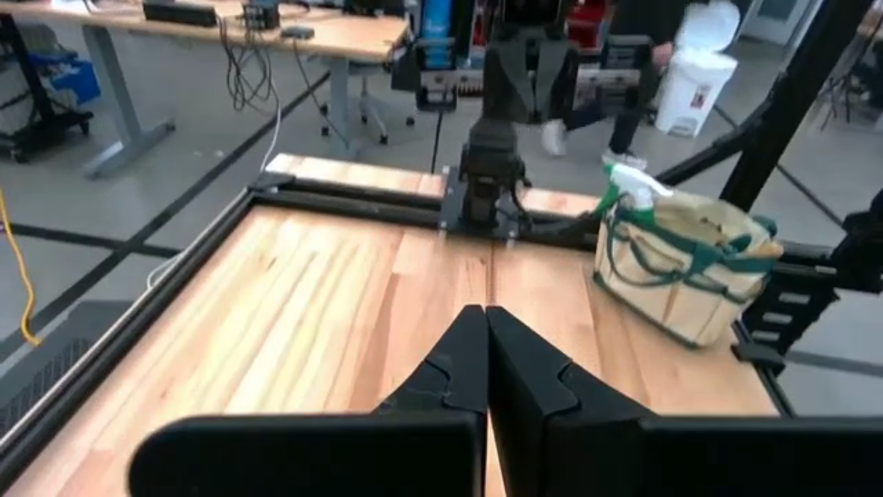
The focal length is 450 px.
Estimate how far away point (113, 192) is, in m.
2.16
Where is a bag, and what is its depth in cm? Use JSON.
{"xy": [685, 262], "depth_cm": 50.4}
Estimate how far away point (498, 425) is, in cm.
8.6
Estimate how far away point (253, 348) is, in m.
0.50
